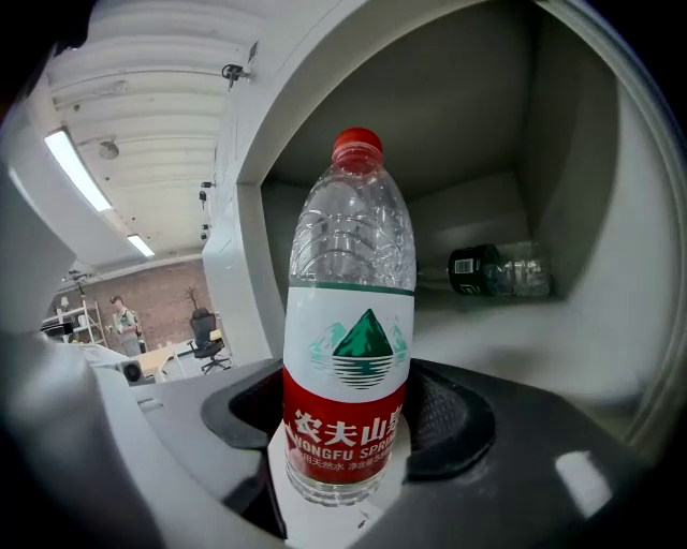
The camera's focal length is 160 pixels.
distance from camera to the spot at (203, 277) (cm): 319.6
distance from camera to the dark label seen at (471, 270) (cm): 22.1
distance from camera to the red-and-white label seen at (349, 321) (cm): 6.3
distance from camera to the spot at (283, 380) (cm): 7.5
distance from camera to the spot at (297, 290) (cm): 7.4
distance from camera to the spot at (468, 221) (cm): 30.2
